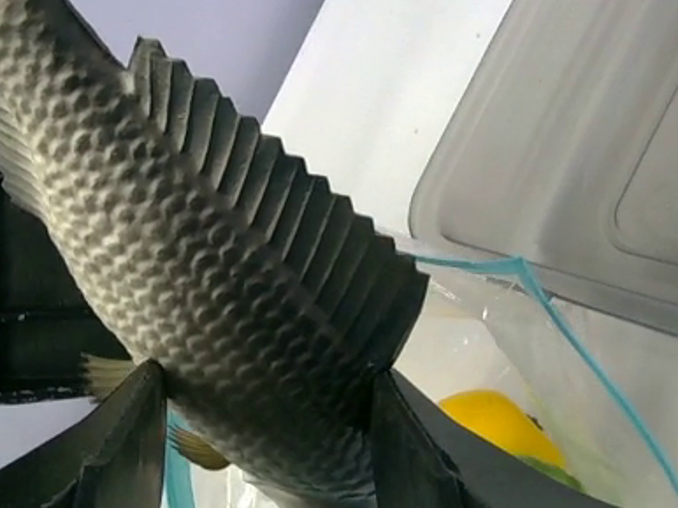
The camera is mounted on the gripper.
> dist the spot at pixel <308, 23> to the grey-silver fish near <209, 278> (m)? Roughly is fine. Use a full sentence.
distance from the spot at pixel <308, 23> to the grey-silver fish near <209, 278> is roughly 0.78m
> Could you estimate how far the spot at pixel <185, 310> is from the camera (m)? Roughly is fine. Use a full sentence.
Looking through the camera, the spot at pixel <185, 310> is about 0.13m away.
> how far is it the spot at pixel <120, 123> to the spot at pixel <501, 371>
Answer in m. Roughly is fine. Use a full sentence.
The estimated distance from the spot at pixel <501, 371> to the spot at pixel <120, 123> is 0.35m.
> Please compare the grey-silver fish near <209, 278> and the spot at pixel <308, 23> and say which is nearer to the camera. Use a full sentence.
From the camera's viewpoint, the closer of the grey-silver fish near <209, 278> and the spot at pixel <308, 23> is the grey-silver fish near <209, 278>.
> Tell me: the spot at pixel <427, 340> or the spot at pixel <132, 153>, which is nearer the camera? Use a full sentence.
The nearer to the camera, of the spot at pixel <427, 340> and the spot at pixel <132, 153>, is the spot at pixel <132, 153>.
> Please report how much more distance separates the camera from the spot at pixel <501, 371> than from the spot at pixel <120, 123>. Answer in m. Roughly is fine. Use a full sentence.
The additional distance from the camera to the spot at pixel <501, 371>, beyond the spot at pixel <120, 123>, is 0.31m.
